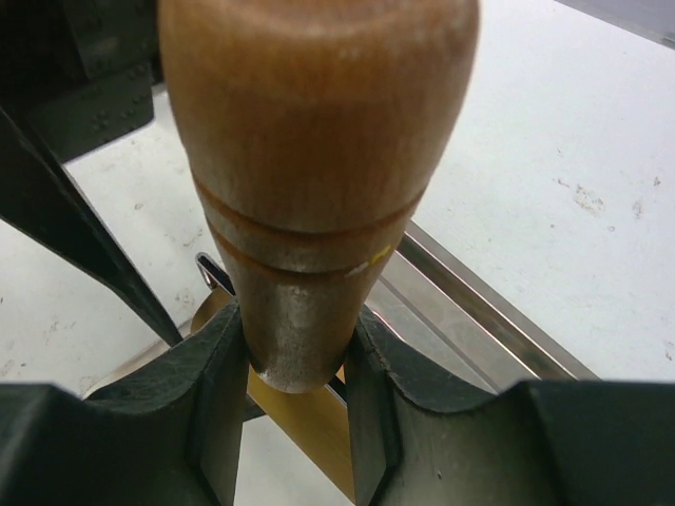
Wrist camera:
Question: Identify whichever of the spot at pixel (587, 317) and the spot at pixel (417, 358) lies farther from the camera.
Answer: The spot at pixel (587, 317)

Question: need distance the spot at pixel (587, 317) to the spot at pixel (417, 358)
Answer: 242 mm

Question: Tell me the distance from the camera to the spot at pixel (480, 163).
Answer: 367 mm

